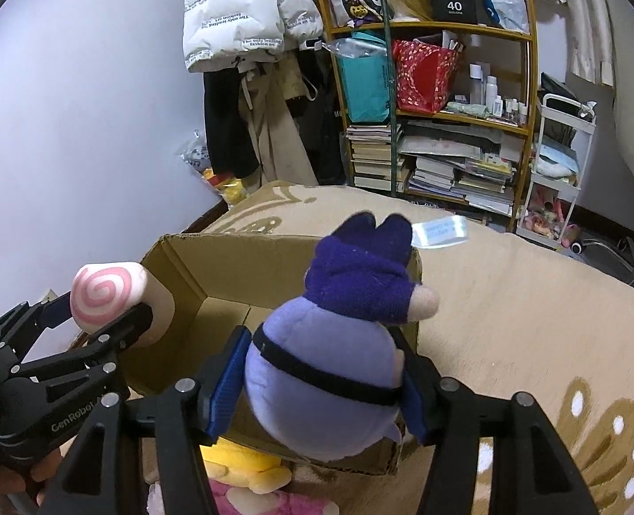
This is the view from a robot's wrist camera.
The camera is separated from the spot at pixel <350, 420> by 3.1 inches.
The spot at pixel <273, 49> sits 23.5 inches from the camera.
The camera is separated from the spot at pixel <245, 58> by 26.4 inches.
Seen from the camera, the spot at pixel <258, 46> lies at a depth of 22.4 inches.
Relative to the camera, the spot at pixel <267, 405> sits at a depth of 3.2 inches.
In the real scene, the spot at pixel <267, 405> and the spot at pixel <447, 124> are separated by 39.2 inches, point to point.
